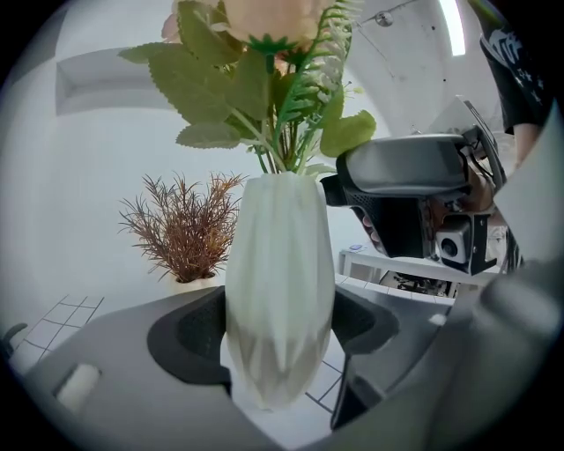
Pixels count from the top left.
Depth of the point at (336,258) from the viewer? 84.3 centimetres
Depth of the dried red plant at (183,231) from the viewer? 18.5 centimetres
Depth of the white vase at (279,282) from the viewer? 5.8 centimetres
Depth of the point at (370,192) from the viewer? 6.2 centimetres
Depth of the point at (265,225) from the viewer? 6.2 centimetres
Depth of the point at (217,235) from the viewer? 20.1 centimetres
